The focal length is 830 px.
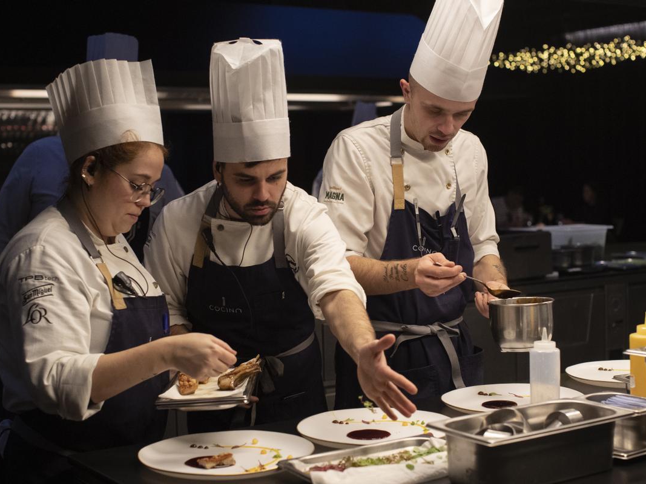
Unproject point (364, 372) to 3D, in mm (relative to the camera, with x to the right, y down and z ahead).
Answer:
(86, 271, 1708)

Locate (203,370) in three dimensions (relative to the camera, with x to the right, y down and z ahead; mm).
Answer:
(-241, 259, 1663)

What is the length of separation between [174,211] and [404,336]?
78 centimetres

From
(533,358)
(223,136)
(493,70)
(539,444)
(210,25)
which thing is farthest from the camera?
(493,70)

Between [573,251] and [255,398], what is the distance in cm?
330

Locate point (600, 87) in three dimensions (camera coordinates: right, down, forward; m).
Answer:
(2.98, -1.66, 8.90)

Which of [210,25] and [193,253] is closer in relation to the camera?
[193,253]

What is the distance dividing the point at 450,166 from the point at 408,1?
3539 millimetres

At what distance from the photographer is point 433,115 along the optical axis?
8.29ft

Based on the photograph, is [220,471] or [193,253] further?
[193,253]

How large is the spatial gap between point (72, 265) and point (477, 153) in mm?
1478

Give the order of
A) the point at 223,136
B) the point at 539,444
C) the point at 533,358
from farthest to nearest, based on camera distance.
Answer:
1. the point at 223,136
2. the point at 533,358
3. the point at 539,444

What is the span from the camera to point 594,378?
7.29 feet

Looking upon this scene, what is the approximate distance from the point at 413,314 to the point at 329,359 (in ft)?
4.98

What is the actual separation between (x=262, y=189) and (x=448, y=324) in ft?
2.64

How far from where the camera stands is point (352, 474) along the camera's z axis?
4.80 feet

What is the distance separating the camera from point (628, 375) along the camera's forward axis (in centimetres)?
225

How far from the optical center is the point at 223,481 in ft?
5.07

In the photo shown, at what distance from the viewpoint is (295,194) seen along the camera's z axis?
2.30 m

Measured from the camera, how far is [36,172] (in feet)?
10.9

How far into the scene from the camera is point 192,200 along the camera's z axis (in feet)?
7.56

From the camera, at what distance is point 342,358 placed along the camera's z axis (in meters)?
2.53

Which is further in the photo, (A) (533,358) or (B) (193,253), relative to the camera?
(B) (193,253)
